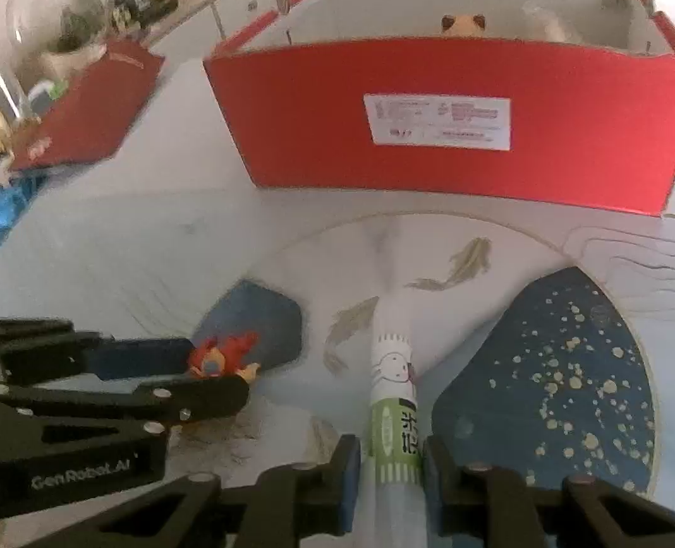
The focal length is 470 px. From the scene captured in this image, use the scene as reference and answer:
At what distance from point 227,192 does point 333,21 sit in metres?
0.206

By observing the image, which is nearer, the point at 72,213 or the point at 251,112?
the point at 251,112

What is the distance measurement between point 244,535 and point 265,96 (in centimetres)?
25.2

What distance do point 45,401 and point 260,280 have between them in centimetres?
15.7

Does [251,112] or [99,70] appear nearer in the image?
[251,112]

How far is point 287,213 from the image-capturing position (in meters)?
0.310

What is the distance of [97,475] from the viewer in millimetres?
116

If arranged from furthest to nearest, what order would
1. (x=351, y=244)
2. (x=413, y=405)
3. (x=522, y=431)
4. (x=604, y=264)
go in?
(x=351, y=244) > (x=604, y=264) > (x=522, y=431) > (x=413, y=405)

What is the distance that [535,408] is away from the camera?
18.4 cm

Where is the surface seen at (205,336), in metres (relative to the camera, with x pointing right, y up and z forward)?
(-0.075, -0.034, 0.257)

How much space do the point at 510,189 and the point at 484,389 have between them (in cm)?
12.9

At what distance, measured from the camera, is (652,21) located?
0.220m

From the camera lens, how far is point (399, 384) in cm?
15.2

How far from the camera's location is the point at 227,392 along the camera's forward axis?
0.186m

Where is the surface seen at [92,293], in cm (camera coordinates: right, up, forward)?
(-18.1, -0.9, 31.4)

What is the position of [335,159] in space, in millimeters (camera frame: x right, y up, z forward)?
(-2, 73, 293)

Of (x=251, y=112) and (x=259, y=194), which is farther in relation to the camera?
(x=259, y=194)

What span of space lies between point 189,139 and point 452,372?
34.5 cm

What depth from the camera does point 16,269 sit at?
377mm

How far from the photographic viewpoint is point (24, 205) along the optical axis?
0.459 metres

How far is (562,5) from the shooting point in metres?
0.322

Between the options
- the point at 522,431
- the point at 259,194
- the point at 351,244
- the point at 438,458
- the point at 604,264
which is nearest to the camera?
the point at 438,458

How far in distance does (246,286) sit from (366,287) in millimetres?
73
